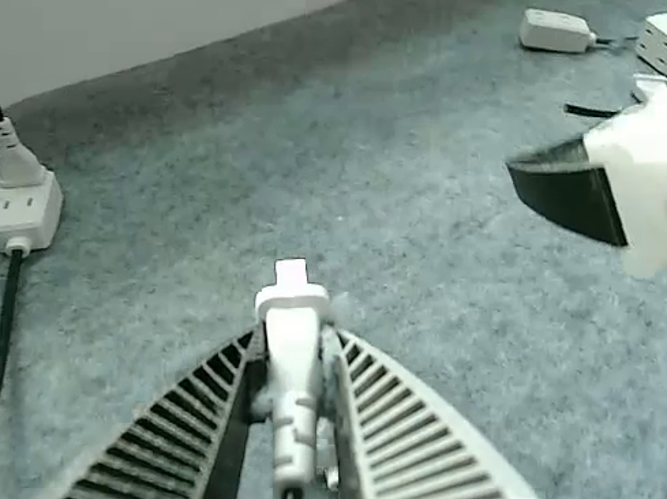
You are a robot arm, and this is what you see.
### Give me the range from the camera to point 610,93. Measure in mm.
454

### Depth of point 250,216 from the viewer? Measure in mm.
348

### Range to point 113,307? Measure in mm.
295

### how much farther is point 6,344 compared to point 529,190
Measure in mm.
63

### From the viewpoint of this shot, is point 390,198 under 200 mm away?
no

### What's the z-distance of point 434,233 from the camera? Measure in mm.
336

